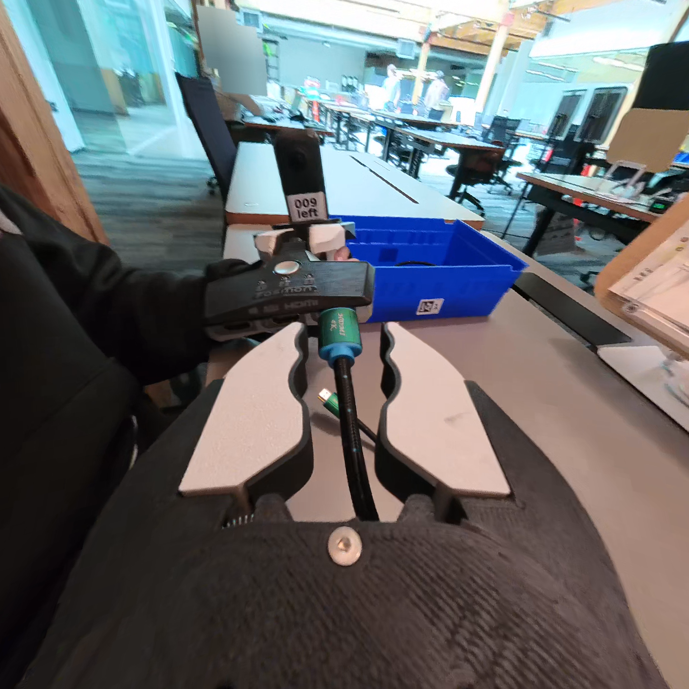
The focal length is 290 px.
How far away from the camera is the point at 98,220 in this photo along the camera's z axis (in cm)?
74.0

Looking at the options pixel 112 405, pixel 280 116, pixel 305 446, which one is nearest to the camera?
pixel 305 446

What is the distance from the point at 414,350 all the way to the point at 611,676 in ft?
0.267

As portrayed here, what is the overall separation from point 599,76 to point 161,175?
7070 mm

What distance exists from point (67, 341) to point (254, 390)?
259mm

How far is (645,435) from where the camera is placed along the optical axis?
0.348m

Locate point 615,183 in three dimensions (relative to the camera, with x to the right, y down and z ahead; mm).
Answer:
(1827, -1086, 1950)

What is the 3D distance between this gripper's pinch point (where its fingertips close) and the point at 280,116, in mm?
3545

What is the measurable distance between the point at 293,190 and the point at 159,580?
1.058 ft

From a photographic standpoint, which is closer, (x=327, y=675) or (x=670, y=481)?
(x=327, y=675)

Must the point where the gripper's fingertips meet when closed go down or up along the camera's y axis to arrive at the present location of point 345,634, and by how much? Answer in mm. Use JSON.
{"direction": "down", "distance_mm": 49}

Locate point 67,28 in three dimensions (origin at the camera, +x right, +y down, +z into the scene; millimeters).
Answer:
(-3302, -3759, 3443)

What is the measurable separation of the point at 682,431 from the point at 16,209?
2.562 feet

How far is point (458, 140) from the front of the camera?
3092 mm

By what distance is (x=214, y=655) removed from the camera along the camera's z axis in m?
0.039

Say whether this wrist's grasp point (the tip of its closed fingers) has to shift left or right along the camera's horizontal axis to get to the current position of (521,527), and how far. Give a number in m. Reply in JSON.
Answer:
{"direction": "right", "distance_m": 0.034}

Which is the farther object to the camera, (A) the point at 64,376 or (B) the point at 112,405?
(B) the point at 112,405

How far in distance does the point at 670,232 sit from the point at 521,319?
20.6 cm

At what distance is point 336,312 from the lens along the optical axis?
14.5cm

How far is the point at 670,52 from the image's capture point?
123.2cm

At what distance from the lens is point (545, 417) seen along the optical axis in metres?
0.353

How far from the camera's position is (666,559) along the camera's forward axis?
24.7cm

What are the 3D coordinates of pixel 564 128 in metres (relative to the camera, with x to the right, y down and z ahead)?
(1.770, -1.738, 2.323)

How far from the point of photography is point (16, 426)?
0.654 ft

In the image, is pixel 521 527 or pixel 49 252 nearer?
pixel 521 527

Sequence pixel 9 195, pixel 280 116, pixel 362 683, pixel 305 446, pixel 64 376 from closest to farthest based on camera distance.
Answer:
1. pixel 362 683
2. pixel 305 446
3. pixel 64 376
4. pixel 9 195
5. pixel 280 116

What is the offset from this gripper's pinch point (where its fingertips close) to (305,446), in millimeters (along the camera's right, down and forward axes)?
(-10, 34, -72)
